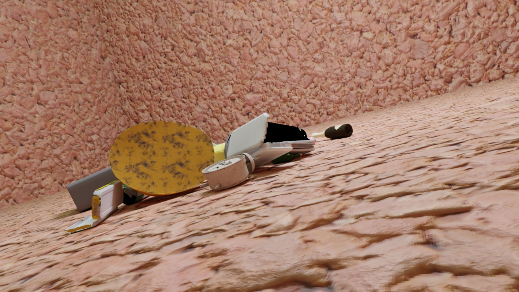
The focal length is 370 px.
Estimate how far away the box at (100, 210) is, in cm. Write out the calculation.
Edge pixels: (66, 231), (122, 185)
Real size ~ 16.8 cm
Size in pixels = sqrt((122 - 66)**2 + (231 - 185)**2) = 72 px
Depth = focal length * real size / size in pixels = 370 * 16.8 / 72 = 86.3 cm
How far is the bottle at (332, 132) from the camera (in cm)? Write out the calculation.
Edge pixels: (311, 136), (352, 127)
Real size ~ 15.5 cm
Size in pixels = sqrt((352 - 311)**2 + (136 - 127)**2) = 42 px
Depth = focal length * real size / size in pixels = 370 * 15.5 / 42 = 136.5 cm
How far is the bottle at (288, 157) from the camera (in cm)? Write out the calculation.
Edge pixels: (271, 161), (302, 155)
Real size ~ 8.7 cm
Size in pixels = sqrt((302 - 271)**2 + (161 - 155)**2) = 32 px
Depth = focal length * real size / size in pixels = 370 * 8.7 / 32 = 100.6 cm
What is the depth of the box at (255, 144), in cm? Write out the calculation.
Edge pixels: (225, 157), (292, 148)
Real size ~ 18.0 cm
Size in pixels = sqrt((292 - 225)**2 + (157 - 148)**2) = 68 px
Depth = focal length * real size / size in pixels = 370 * 18.0 / 68 = 97.9 cm
